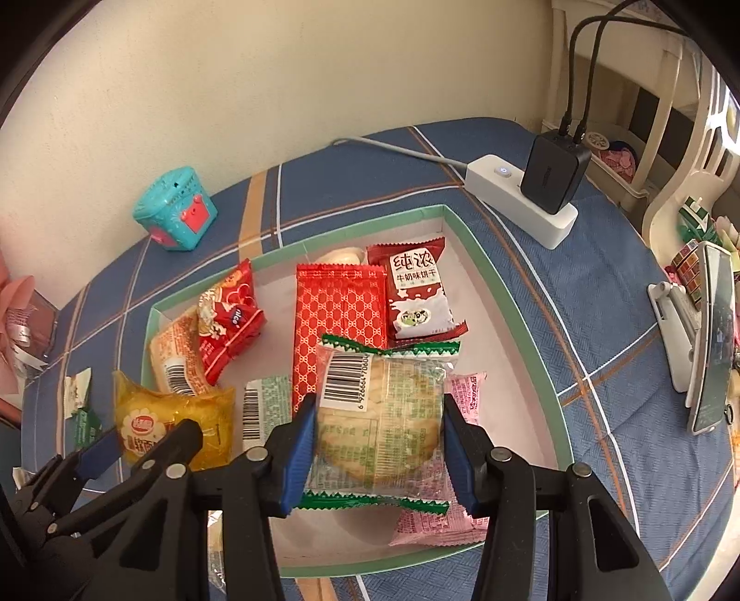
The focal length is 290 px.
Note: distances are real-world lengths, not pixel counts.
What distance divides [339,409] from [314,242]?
0.16 metres

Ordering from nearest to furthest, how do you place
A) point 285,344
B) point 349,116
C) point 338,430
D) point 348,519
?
1. point 338,430
2. point 348,519
3. point 285,344
4. point 349,116

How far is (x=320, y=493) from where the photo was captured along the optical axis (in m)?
0.10

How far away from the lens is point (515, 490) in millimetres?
59

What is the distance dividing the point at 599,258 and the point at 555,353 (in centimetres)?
12.6

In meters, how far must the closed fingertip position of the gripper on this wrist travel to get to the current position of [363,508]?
0.08

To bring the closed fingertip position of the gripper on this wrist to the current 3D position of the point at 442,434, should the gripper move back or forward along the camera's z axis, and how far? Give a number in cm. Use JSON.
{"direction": "back", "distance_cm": 2.7}

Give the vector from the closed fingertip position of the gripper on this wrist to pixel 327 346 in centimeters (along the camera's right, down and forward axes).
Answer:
(-2.1, -2.8, -1.0)

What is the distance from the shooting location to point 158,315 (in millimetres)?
222

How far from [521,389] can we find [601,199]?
27.9 cm

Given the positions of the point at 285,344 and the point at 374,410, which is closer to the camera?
the point at 374,410

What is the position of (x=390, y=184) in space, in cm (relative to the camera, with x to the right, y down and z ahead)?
(1.7, -15.1, 27.9)

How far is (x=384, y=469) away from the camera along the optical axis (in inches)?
3.86

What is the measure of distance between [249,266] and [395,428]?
0.18 m

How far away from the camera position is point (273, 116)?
28.3 cm

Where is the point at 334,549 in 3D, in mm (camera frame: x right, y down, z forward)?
(-26, 145, 140)

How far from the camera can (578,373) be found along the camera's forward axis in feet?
0.55

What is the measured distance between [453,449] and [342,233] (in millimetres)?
185

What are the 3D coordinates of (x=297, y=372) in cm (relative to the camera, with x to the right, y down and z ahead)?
(-4.4, 2.7, 15.6)

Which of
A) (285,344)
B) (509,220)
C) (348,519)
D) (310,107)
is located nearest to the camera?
(348,519)

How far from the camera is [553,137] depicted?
0.503 feet

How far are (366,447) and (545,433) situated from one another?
4.78 inches

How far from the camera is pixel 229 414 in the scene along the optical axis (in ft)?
0.50

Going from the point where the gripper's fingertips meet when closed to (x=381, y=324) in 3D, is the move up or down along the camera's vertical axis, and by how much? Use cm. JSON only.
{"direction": "up", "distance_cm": 3.7}

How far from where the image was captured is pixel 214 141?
28.0cm

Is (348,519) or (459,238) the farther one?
(459,238)

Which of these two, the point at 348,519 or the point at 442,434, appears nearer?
the point at 442,434
